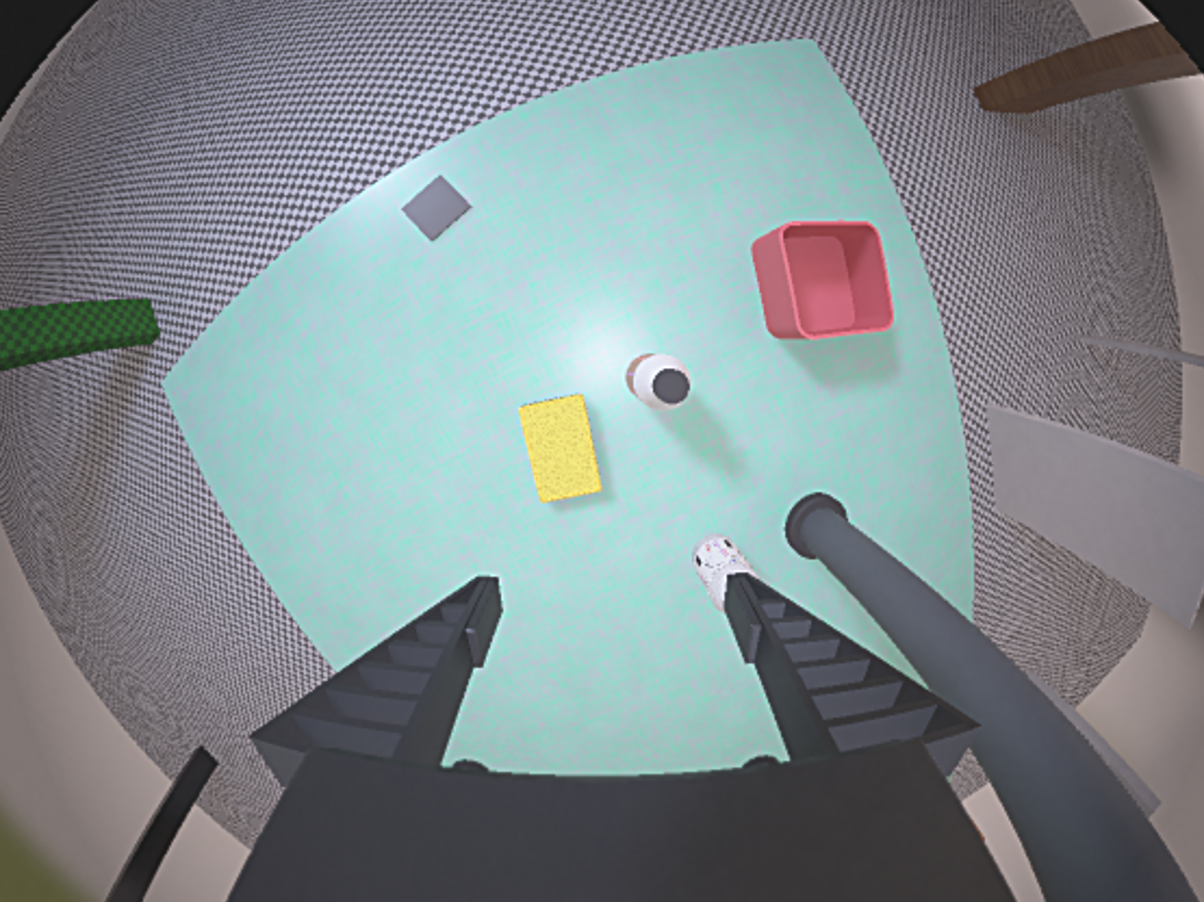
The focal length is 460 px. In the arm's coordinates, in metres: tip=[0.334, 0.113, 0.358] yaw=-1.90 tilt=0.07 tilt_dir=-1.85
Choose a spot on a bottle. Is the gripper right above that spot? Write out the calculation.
Bottle: at (662, 382)
Spot straight below the gripper: (586, 403)
Gap right in the image ≈ 0.062 m
Gap up in the image ≈ 0.032 m
Image right, in the arm's axes = (cos(yaw), sin(yaw)) = (cos(-1.90), sin(-1.90)) = (-0.323, -0.946)
Image up, in the arm's axes = (-sin(yaw), cos(yaw)) = (0.946, -0.323)
Move = gap right * image right + gap up * image up = 0.062 * (-0.323, -0.946) + 0.032 * (0.946, -0.323) = (0.010, -0.069) m
Target = tip + move = (0.334, 0.113) + (0.010, -0.069) = (0.344, 0.044) m
Distance to move = sqrt(0.010^2 + (-0.069)^2) = 0.070 m
Lined up (within 0.02 m)? 0.070 >= 0.02, so no
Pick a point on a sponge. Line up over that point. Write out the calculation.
Sponge: at (560, 447)
Spot straight below the gripper: (586, 403)
Gap right in the image ≈ -0.029 m
Gap up in the image ≈ -0.046 m
Image right, in the arm's axes = (cos(yaw), sin(yaw)) = (cos(-1.90), sin(-1.90)) = (-0.323, -0.946)
Image up, in the arm's axes = (-sin(yaw), cos(yaw)) = (0.946, -0.323)
Move = gap right * image right + gap up * image up = -0.029 * (-0.323, -0.946) + (-0.046) * (0.946, -0.323) = (-0.034, 0.042) m
Target = tip + move = (0.334, 0.113) + (-0.034, 0.042) = (0.300, 0.155) m
Distance to move = sqrt((-0.034)^2 + 0.042^2) = 0.054 m
Lined up before the move (within 0.02 m)? 0.054 >= 0.02, so no
